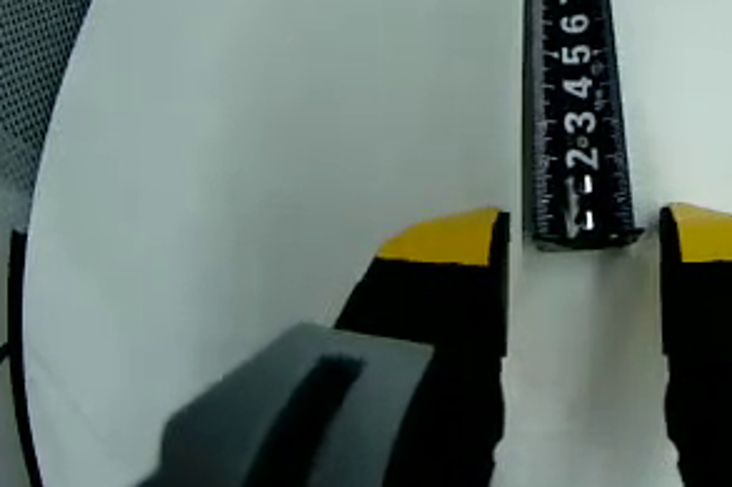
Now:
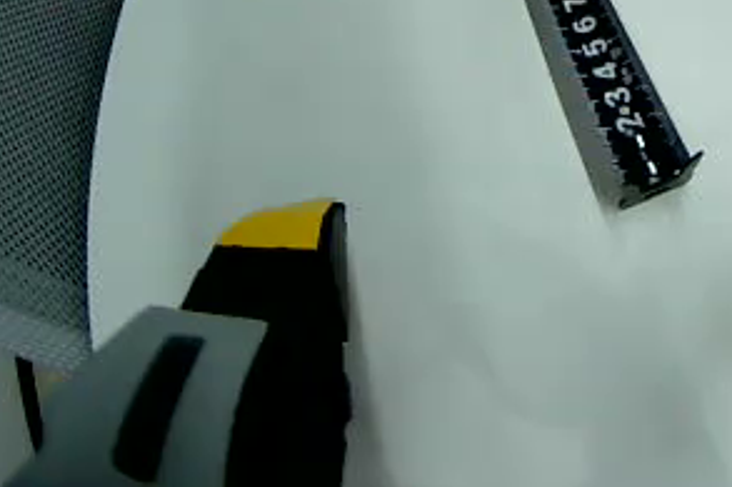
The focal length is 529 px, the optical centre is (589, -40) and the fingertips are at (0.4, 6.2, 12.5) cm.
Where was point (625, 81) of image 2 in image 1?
[596, 106]
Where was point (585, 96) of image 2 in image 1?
[542, 112]
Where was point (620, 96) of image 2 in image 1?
[584, 122]
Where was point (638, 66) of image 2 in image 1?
[615, 92]
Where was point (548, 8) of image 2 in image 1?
out of view
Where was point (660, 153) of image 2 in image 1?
[603, 207]
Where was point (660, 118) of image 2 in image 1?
[618, 165]
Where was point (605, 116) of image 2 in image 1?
[557, 142]
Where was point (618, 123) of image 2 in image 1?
[569, 155]
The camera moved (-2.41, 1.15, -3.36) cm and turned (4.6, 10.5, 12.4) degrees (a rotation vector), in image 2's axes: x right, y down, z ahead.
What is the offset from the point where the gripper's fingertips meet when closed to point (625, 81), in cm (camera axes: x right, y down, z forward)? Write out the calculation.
Match in image 1: (596, 106)
Lens distortion: small
Corrected for the turn = (596, 106) rotated by (-4.6, -10.5, -12.4) degrees = (535, 160)
Shift in x = 535 - 625 = -90 px
Pixels from centre = 535 - 589 = -54 px
Depth = (focal length · move right - pixels from centre · move ahead) / shift = (529 · (-2.41) - (-54) · (-3.36)) / (-90) = (-1274.89 - 181.44) / (-90) = -1456.33 / (-90) = 16.2 cm
Right of the camera = (x - centre x) · depth / focal length = (625 - 589) · 16.2 / 529 = 1.1 cm
Down from the camera = (y - centre y) · depth / focal length = (81 - (-40)) · 16.2 / 529 = 3.7 cm
Offset = (right, down, depth) - fingertips = (1.1, 3.7, 16.2) - (0.4, 6.2, 12.5) = (0.7, -2.5, 3.7) cm
Between the fingers? no
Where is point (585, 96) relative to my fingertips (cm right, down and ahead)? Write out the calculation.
Match in image 1: (542, 112)
Lens distortion: small
Corrected for the turn = (542, 112) rotated by (-4.6, -10.5, -12.4) degrees = (481, 182)
Shift in x = 481 - 585 = -104 px
Pixels from centre = 481 - 589 = -108 px
Depth = (focal length · move right - pixels from centre · move ahead) / shift = (529 · (-2.41) - (-108) · (-3.36)) / (-104) = (-1274.89 - 362.88) / (-104) = -1637.77 / (-104) = 15.7 cm
Right of the camera = (x - centre x) · depth / focal length = (585 - 589) · 15.7 / 529 = -0.1 cm
Down from the camera = (y - centre y) · depth / focal length = (96 - (-40)) · 15.7 / 529 = 4.0 cm
Offset = (right, down, depth) - fingertips = (-0.1, 4.0, 15.7) - (0.4, 6.2, 12.5) = (-0.5, -2.2, 3.2) cm
Between the fingers? no
